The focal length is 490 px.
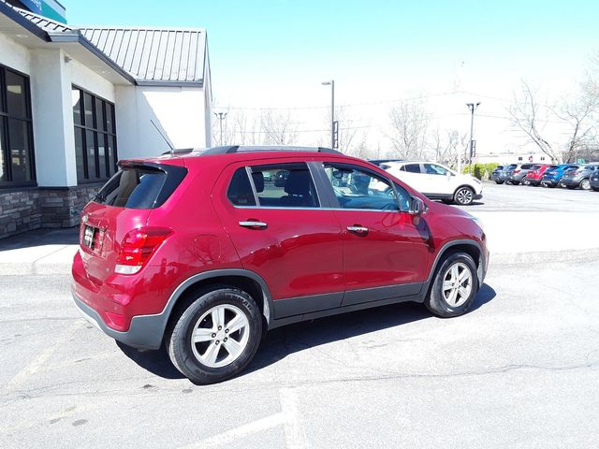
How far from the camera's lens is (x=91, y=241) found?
153 inches

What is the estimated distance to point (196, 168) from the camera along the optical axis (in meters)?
3.75

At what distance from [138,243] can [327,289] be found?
1.64 metres

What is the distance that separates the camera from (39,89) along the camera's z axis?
1025 centimetres

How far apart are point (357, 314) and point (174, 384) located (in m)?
2.33

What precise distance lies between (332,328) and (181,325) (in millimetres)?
1878

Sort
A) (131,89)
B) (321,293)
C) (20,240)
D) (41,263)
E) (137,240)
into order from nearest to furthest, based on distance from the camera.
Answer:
(137,240) < (321,293) < (41,263) < (20,240) < (131,89)

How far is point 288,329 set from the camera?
195 inches

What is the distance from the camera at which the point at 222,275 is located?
3648 millimetres

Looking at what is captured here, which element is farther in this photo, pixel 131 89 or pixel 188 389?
pixel 131 89

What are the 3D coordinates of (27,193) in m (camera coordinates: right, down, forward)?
(-5.49, -0.63, 9.89)

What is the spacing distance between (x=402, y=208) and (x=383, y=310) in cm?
143

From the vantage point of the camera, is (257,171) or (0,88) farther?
(0,88)

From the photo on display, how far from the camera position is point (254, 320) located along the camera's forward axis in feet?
12.7

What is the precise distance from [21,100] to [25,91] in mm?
243

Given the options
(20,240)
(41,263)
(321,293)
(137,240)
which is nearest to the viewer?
(137,240)

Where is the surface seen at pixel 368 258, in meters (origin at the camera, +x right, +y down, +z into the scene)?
(0.62, 0.31, 4.43)

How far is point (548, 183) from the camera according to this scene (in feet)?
111

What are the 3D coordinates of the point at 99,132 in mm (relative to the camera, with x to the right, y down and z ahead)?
(-5661, -2612, 13867)

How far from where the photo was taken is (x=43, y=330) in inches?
192

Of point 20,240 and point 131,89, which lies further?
point 131,89

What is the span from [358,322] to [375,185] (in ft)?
4.85

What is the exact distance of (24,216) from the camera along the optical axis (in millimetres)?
9844
